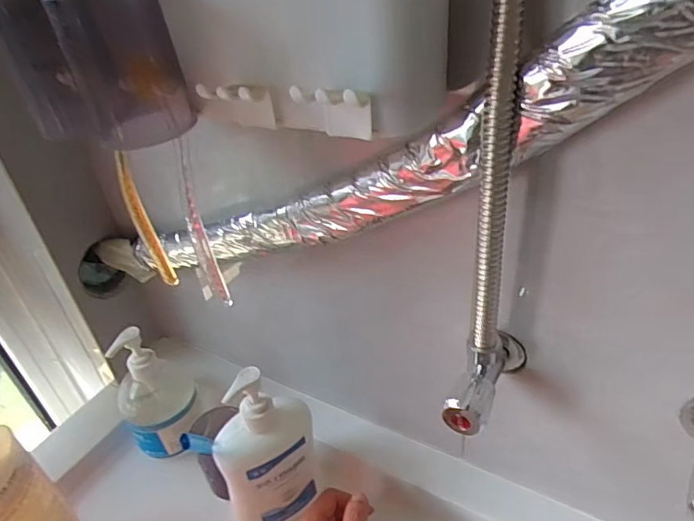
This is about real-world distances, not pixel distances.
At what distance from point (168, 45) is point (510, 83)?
0.649 feet

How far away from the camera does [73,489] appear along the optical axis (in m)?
0.559

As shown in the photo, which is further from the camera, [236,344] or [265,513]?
[236,344]

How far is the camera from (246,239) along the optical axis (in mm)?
448

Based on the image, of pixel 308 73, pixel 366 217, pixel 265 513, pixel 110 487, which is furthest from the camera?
pixel 110 487

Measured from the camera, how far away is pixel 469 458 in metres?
0.492

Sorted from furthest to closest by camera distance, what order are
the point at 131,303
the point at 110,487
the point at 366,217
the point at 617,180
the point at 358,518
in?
1. the point at 131,303
2. the point at 110,487
3. the point at 358,518
4. the point at 366,217
5. the point at 617,180

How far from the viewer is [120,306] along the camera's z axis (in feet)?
2.080

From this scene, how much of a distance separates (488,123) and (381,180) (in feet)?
0.279

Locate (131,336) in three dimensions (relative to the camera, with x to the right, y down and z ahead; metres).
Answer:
(-0.227, 0.080, 0.525)

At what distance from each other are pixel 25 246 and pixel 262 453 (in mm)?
451

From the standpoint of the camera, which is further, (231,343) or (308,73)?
(231,343)

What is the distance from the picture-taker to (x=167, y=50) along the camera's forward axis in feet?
0.997

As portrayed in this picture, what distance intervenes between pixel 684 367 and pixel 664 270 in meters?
0.075

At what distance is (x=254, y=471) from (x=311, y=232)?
0.723ft

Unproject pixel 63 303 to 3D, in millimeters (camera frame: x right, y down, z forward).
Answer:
(-422, 63, 738)

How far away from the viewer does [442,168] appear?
12.25 inches

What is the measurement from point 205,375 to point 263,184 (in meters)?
0.295

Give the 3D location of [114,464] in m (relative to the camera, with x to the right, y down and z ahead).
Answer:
(-0.277, 0.243, 0.587)

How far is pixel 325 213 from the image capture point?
38.4 cm

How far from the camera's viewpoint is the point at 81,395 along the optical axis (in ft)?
2.633

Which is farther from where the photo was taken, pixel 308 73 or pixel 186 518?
pixel 186 518

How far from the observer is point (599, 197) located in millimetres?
308
